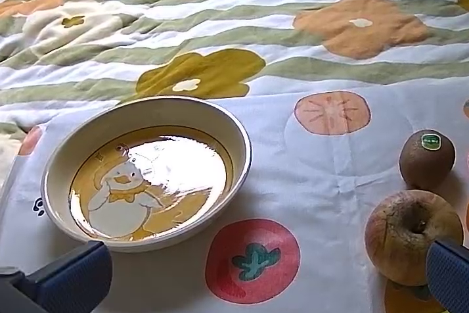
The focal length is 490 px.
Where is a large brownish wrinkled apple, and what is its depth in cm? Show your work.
Location: (406, 221)
Edge pixels: (377, 269), (444, 199)
Size in pixels = √((444 - 377)² + (269 - 199)²) = 97 px
Actual size ≈ 6.9 cm
Distance = focal length × actual size / size in pixels = 490 × 6.9 / 97 = 34.9 cm
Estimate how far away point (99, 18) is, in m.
1.15
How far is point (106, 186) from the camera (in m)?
0.45
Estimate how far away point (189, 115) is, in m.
0.50
